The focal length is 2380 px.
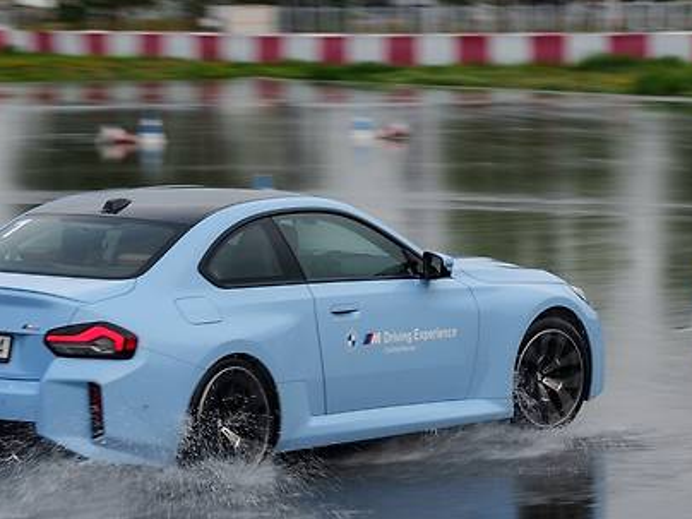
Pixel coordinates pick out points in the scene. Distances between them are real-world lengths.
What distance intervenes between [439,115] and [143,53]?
2469cm

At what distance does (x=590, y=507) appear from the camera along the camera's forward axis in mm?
9444

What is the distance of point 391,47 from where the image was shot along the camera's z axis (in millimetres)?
54712

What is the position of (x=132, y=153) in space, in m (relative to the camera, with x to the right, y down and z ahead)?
(-2.75, -1.37, 30.61)

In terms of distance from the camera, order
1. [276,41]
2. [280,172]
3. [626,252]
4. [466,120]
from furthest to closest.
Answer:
[276,41]
[466,120]
[280,172]
[626,252]

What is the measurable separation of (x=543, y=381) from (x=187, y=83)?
42536 millimetres

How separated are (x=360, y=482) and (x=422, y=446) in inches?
38.4

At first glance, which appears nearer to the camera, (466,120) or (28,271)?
(28,271)

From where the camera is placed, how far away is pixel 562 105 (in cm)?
4172

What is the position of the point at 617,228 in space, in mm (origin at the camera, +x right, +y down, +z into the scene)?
(2405, -273, 21158)

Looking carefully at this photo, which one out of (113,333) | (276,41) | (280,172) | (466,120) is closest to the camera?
(113,333)

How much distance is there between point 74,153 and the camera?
30.6 meters

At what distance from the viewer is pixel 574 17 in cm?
6421

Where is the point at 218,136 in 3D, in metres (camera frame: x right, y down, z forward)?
(-1.82, -1.76, 33.96)

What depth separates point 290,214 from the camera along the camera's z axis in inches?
422

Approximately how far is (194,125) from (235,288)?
26578 mm

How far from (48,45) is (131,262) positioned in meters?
56.6

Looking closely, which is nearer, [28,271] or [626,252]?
[28,271]

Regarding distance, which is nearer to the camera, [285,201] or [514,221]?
[285,201]

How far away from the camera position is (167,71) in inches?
2262

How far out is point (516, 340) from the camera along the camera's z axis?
1123 cm

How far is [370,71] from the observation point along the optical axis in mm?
53640

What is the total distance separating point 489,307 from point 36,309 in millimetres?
2472
